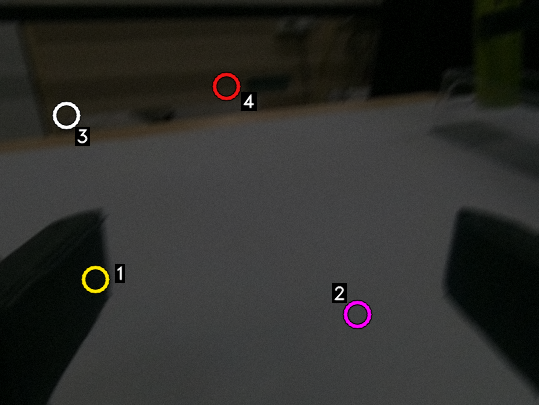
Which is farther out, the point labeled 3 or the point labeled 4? the point labeled 4
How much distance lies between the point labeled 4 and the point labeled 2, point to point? 1.451m
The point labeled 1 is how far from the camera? 0.079m
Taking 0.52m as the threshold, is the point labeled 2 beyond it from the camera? no
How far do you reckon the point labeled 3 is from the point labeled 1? 1.452m
